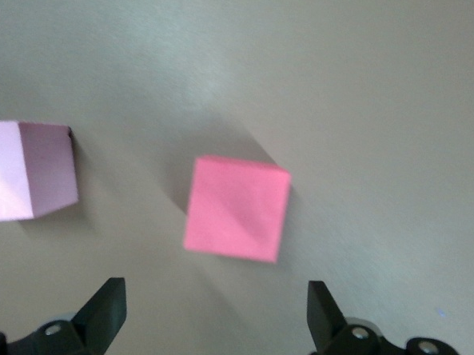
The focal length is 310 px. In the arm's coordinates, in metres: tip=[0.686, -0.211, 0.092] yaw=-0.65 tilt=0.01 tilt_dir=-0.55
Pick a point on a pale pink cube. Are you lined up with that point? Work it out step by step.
Pale pink cube: at (18, 170)
Spot straight below the gripper: (223, 243)
Gap right in the image ≈ -0.128 m
Gap up in the image ≈ 0.067 m
Image right, in the arm's axes = (cos(yaw), sin(yaw)) = (cos(-0.65), sin(-0.65)) = (0.796, -0.605)
Image up, in the arm's axes = (-sin(yaw), cos(yaw)) = (0.605, 0.796)
Move = gap right * image right + gap up * image up = -0.128 * (0.796, -0.605) + 0.067 * (0.605, 0.796) = (-0.061, 0.131) m
New position = tip + move = (0.686, -0.211) + (-0.061, 0.131) = (0.625, -0.080) m
Length of the move = sqrt((-0.061)^2 + 0.131^2) = 0.145 m
Lined up (within 0.02 m)? 0.145 >= 0.02, so no
